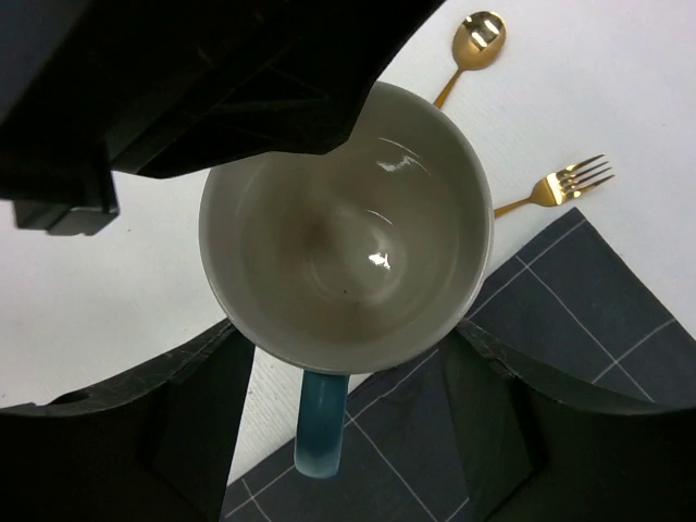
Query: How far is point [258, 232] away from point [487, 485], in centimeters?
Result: 9.1 cm
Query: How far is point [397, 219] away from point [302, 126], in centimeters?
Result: 4.6 cm
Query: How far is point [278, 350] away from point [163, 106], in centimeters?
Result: 7.4 cm
